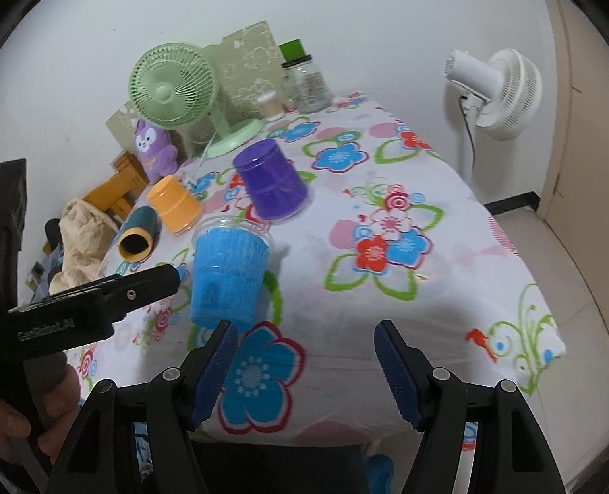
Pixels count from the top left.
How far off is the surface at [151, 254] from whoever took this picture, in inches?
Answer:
14.4 in
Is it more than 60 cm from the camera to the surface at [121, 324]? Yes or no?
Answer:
no
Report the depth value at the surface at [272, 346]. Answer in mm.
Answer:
185 mm
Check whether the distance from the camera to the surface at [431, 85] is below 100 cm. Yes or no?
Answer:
yes
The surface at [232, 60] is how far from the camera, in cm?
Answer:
51.8 cm
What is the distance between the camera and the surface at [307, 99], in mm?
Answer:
499 mm
